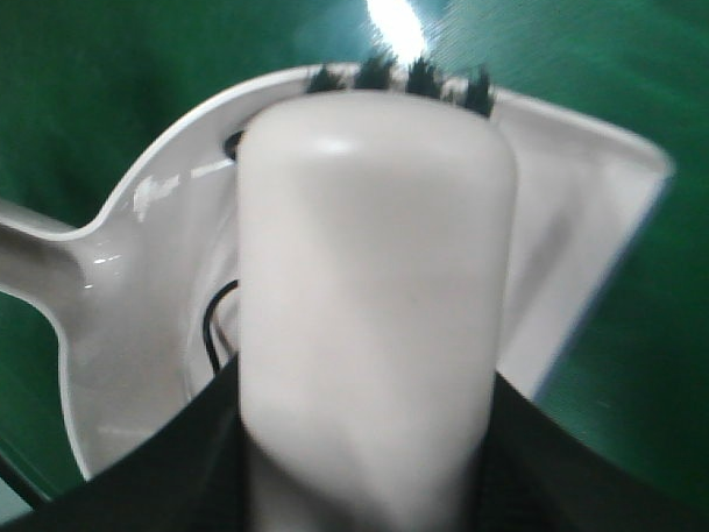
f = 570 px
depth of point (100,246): 8 in.
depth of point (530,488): 3 in.
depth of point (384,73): 8 in.
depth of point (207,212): 9 in.
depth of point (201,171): 8 in.
